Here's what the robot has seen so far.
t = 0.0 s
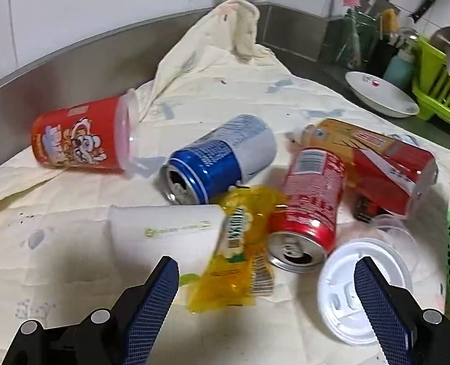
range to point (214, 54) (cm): 50
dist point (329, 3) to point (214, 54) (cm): 38
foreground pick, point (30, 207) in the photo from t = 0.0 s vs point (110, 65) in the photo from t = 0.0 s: point (30, 207) in the photo from t = 0.0 s
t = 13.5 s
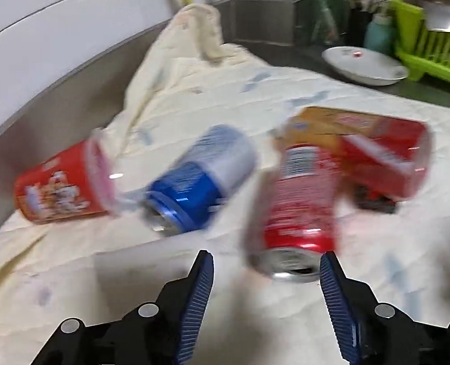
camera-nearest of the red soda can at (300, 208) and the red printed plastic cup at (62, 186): red soda can
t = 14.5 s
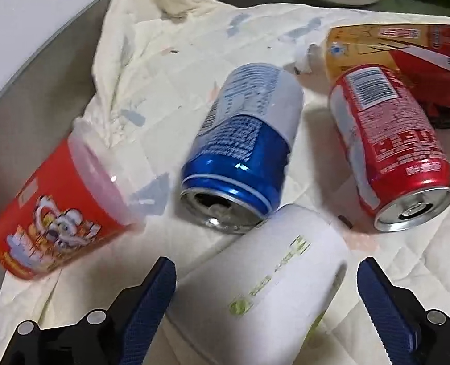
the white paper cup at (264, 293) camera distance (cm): 11
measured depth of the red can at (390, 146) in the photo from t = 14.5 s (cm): 13
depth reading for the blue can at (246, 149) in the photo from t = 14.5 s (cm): 15
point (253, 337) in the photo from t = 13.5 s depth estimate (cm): 19
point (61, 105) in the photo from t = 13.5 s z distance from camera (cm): 31
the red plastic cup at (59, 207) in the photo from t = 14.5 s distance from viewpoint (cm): 15
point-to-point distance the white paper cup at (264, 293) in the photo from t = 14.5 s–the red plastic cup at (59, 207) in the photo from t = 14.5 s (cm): 13
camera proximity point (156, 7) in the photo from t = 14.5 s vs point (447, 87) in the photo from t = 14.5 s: point (447, 87) in the photo from t = 14.5 s
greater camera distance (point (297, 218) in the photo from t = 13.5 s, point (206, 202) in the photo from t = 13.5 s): point (206, 202) in the photo from t = 13.5 s
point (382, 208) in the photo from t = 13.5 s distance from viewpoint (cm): 25
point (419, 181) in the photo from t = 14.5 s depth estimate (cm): 12
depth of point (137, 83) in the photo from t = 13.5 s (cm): 39
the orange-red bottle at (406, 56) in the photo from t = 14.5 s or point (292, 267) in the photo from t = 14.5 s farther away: orange-red bottle at (406, 56) in the photo from t = 14.5 s
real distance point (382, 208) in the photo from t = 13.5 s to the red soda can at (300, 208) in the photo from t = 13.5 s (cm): 12
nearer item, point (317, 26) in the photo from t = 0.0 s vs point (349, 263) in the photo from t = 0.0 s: point (349, 263) in the photo from t = 0.0 s
